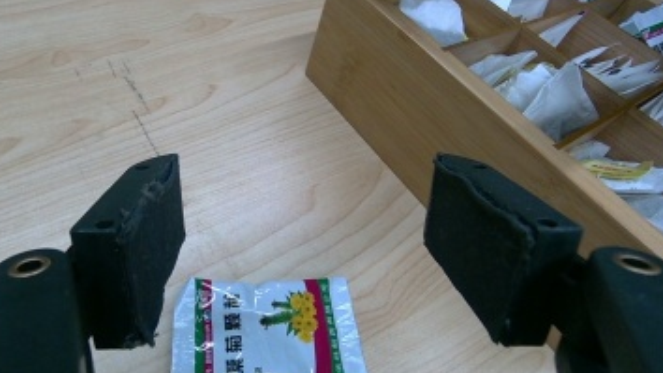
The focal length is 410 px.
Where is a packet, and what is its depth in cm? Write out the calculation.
Pixel: (266, 347)
Opposite edges: (173, 347), (360, 347)
Span in pixels = 360 - 173 = 187 px
Real span ≈ 8.0 cm
Distance from the camera = focal length · real span / span in pixels = 410 · 8.0 / 187 = 17.5 cm
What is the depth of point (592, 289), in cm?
6.7
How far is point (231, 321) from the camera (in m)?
0.171
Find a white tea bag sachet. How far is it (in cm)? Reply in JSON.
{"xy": [431, 10], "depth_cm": 24.3}
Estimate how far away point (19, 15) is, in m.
0.271
